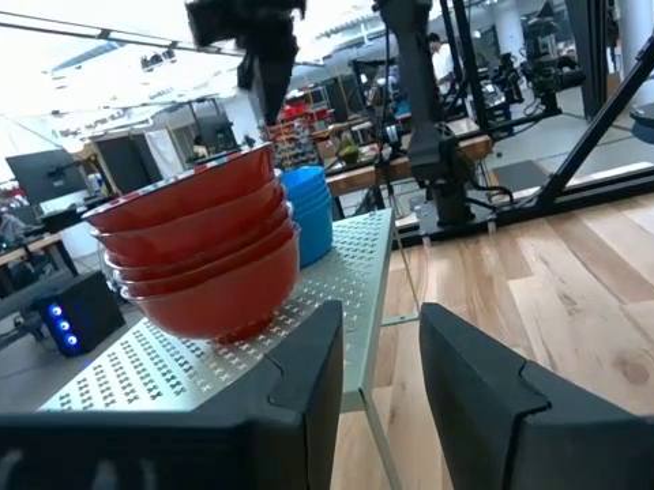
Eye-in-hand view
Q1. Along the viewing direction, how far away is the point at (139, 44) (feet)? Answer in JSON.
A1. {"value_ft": 15.3}

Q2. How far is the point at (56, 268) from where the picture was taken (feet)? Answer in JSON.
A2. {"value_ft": 12.9}

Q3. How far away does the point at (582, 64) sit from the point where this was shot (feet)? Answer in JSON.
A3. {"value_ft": 9.2}

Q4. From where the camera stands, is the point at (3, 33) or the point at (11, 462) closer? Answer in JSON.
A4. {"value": "point at (11, 462)"}

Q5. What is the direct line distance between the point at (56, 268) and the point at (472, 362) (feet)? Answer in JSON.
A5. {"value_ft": 14.9}

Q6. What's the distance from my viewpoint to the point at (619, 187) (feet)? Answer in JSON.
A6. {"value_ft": 2.2}

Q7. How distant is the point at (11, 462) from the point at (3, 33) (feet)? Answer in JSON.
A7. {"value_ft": 18.2}

